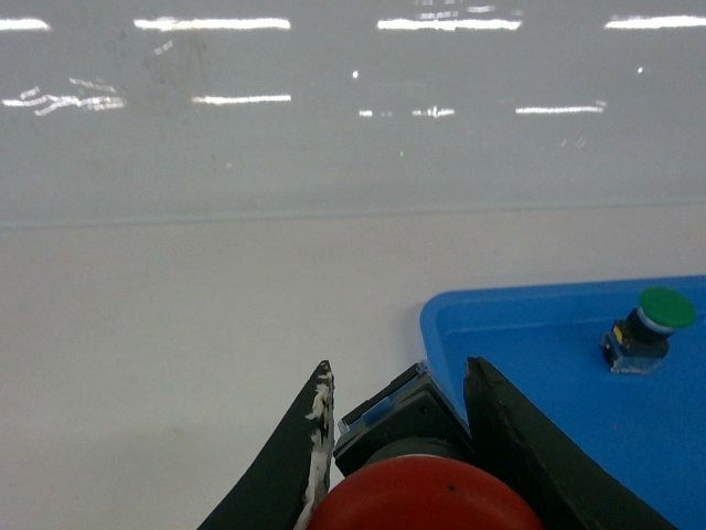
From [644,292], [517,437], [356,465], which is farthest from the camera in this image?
[644,292]

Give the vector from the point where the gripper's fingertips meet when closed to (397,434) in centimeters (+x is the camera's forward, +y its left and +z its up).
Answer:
(-0.5, 0.2, -1.1)

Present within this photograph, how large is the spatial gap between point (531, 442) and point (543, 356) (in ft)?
1.11

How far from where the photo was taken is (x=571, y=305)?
40.1 cm

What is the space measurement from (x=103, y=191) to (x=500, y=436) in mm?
527

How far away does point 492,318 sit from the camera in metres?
0.40

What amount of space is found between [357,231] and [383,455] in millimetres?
414

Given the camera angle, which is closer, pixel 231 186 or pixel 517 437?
pixel 517 437

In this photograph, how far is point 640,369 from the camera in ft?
1.21

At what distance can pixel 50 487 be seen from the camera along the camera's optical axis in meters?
0.30

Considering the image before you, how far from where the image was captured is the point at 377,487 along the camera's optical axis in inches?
2.58

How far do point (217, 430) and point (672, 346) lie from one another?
0.39 m

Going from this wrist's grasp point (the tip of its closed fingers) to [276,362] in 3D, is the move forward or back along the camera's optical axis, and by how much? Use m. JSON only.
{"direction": "forward", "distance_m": 0.277}

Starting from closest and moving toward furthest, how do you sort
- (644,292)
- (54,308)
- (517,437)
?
(517,437)
(644,292)
(54,308)

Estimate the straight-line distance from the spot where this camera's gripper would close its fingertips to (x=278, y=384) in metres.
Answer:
0.28

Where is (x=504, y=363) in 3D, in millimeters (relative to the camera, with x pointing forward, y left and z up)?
(378, -119, -72)

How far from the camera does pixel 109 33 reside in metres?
0.42

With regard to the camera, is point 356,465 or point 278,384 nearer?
point 356,465

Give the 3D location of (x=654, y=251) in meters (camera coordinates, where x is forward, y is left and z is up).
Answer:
(0.495, -0.323, 0.030)

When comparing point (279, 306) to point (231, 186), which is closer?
point (279, 306)

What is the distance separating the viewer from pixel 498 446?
81 millimetres

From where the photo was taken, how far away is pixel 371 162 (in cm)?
50.8

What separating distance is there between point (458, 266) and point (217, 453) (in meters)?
0.28

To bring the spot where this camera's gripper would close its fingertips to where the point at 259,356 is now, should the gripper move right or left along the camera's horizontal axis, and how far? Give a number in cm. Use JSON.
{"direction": "left", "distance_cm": 9.8}

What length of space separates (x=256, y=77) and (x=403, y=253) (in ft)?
0.77

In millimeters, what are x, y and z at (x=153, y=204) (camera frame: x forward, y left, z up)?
(501, 236, 83)

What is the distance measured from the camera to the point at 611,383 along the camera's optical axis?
0.37 metres
